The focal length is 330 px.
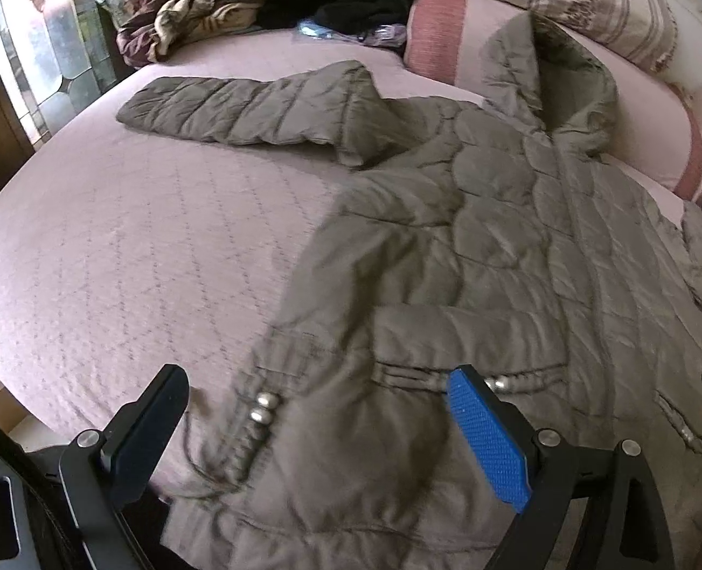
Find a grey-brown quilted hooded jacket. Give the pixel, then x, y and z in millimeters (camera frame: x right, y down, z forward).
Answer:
[472, 237], at (95, -36, 244)

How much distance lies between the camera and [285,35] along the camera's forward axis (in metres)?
0.55

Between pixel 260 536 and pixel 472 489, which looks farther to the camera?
pixel 472 489

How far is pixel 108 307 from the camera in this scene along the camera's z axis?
206 mm

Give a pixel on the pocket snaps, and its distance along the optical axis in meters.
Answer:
[265, 400], 0.165 meters

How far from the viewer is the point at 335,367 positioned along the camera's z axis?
17.2cm

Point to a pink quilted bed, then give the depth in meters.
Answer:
[116, 248], 0.237 meters

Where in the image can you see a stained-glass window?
(30,22)

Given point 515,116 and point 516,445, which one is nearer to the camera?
point 516,445

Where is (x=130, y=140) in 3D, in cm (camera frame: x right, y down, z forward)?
(-28.6, -19.1, 33.4)

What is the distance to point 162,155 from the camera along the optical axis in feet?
1.04

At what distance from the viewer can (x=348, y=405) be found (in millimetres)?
158

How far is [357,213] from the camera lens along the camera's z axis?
22.4 centimetres

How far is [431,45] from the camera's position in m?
0.51

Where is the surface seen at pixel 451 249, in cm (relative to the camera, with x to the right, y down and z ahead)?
(7.4, -2.5, 23.3)

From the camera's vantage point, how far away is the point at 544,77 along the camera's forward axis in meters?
0.43

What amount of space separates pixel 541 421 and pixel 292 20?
2.694 ft

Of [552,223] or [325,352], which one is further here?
[552,223]

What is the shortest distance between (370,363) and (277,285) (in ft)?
0.33

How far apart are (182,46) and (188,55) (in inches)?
2.83

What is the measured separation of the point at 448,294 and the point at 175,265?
0.20 metres
